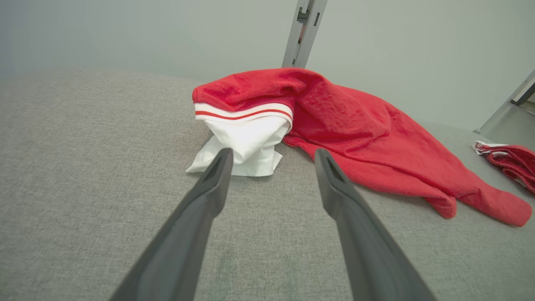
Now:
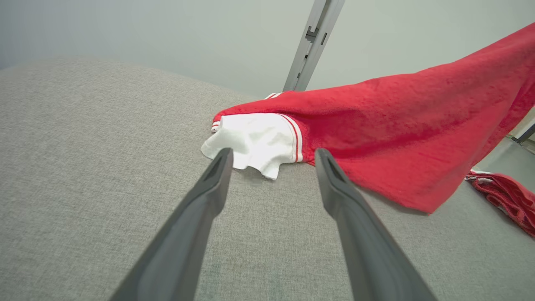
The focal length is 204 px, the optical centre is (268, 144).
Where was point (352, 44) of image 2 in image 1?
[347, 21]
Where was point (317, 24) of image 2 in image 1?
[308, 5]
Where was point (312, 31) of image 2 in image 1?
[303, 12]
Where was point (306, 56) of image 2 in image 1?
[299, 40]
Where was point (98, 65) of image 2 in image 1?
[79, 77]
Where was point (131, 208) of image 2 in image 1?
[135, 240]
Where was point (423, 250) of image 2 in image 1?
[451, 240]
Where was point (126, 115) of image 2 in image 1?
[116, 131]
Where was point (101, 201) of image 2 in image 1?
[100, 236]
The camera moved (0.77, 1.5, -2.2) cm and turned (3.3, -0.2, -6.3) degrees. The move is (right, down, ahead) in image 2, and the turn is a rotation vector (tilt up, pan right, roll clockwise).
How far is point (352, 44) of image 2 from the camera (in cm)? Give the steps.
Match in image 1: (347, 21)
Lens distortion: small
With the camera's turn undone = (347, 21) rotated by (-3.3, 0.2, 6.3) degrees = (357, 45)
Shift in x = 357 - 352 = 5 px, too small to triangulate
Depth ≈ 63.8 cm
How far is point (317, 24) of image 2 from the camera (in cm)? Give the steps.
Match in image 1: (308, 5)
Lens distortion: small
With the camera's turn undone = (308, 5) rotated by (-3.3, 0.2, 6.3) degrees = (321, 26)
Shift in x = 321 - 317 = 4 px, too small to triangulate
Depth ≈ 60.8 cm
